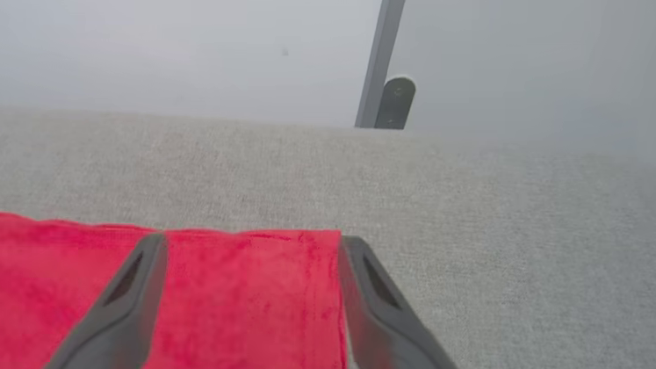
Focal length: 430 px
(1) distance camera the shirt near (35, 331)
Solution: ~18.9 centimetres
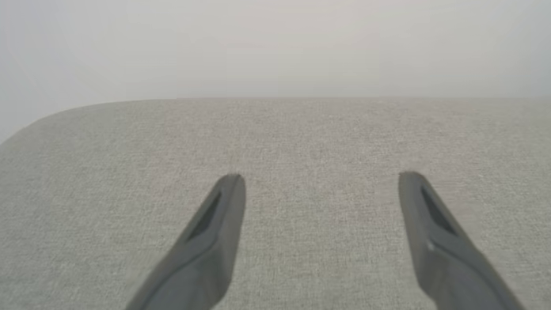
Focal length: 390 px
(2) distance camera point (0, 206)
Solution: ~34.6 centimetres
